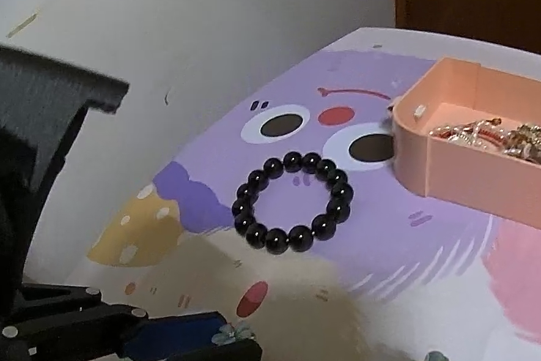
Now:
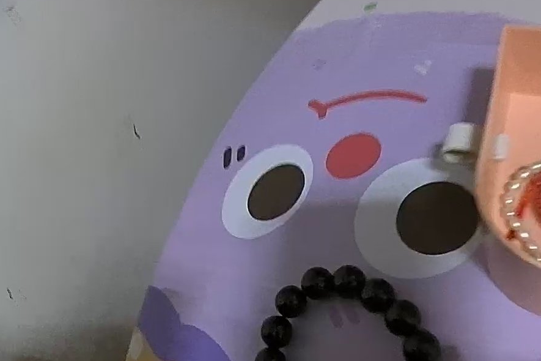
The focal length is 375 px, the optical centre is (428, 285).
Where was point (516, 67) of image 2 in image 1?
[446, 84]
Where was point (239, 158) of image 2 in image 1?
[263, 107]
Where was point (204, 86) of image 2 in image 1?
[229, 86]
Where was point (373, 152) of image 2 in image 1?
[348, 116]
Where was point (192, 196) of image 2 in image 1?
[222, 120]
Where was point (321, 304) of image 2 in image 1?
[290, 173]
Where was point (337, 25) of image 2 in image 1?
[351, 52]
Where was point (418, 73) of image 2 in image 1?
[391, 85]
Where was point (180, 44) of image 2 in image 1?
[224, 43]
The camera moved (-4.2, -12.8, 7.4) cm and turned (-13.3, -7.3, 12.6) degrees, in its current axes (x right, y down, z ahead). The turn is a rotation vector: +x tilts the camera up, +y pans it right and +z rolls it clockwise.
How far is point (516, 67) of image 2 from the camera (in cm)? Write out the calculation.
In image 1: (446, 84)
Lens distortion: too large to triangulate
Depth ≈ 17.3 cm
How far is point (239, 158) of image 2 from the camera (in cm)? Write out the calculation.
In image 1: (263, 107)
Lens distortion: too large to triangulate
Depth ≈ 22.2 cm
